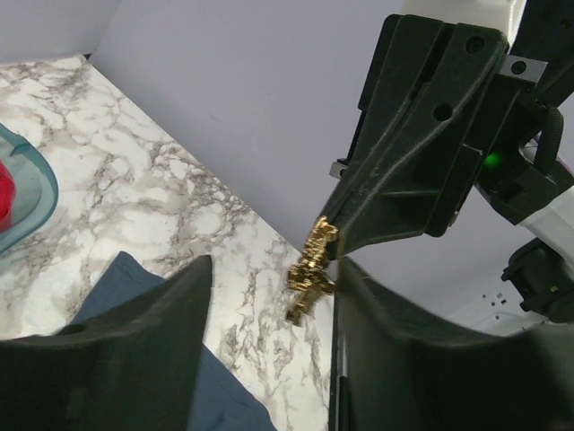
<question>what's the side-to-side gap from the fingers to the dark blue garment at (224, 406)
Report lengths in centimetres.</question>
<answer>Left: 7.3 cm.</answer>
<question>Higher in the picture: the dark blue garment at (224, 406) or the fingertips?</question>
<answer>The fingertips.</answer>
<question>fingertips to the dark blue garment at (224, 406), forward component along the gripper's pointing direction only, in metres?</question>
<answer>0.018 m.</answer>
